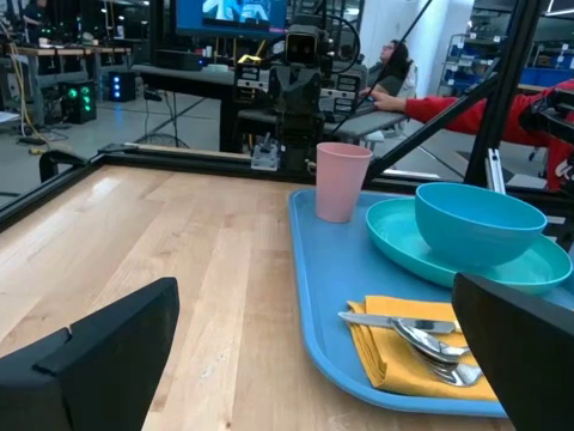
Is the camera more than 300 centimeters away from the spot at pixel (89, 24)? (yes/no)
Yes
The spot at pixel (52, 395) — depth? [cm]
5.6 centimeters
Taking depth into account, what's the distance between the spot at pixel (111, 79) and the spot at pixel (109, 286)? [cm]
501.2 centimeters
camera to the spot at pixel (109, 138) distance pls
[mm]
3873 millimeters
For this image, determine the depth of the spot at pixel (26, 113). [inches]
148.9 inches
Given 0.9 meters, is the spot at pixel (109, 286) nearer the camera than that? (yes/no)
Yes
